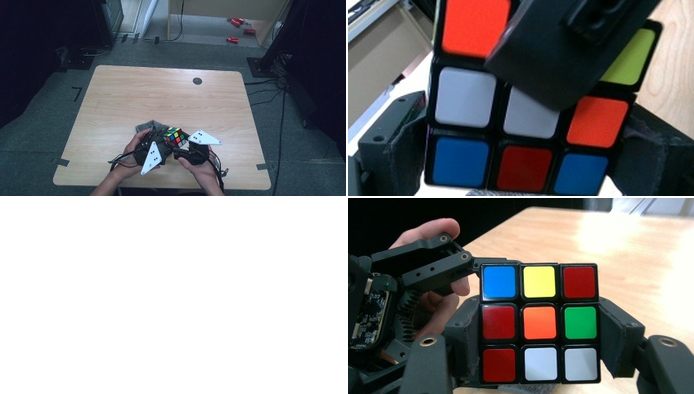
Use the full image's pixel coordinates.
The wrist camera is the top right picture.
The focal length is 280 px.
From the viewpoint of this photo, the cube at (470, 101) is 3 inches away.
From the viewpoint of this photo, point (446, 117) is 3 inches away.
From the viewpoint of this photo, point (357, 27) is 60 inches away.
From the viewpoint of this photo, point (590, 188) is 4 inches away.
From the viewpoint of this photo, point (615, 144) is 4 inches away.
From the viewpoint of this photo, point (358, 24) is 60 inches away.
